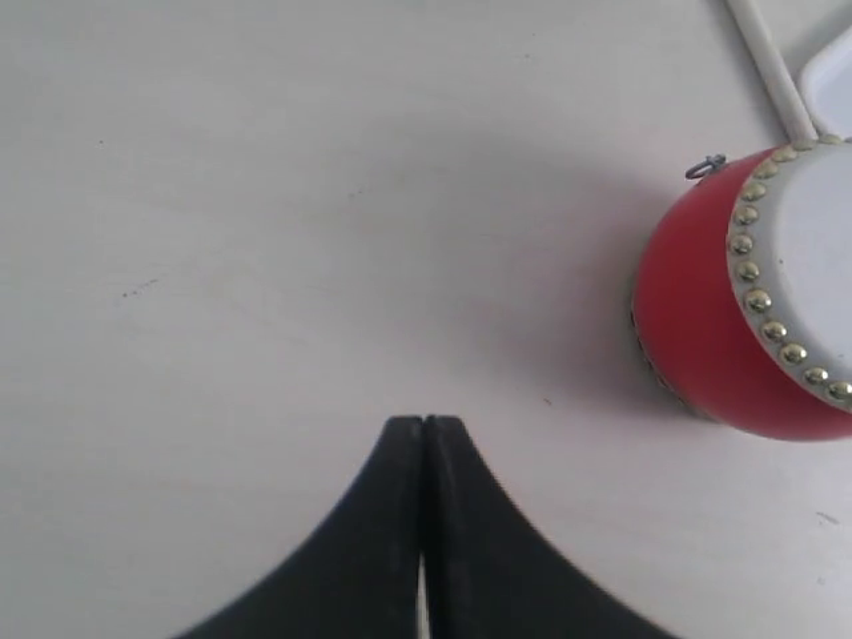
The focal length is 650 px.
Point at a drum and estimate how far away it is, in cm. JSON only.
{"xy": [743, 300], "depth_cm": 26.8}
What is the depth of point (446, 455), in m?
0.099
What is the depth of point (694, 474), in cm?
34.6
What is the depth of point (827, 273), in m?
0.265
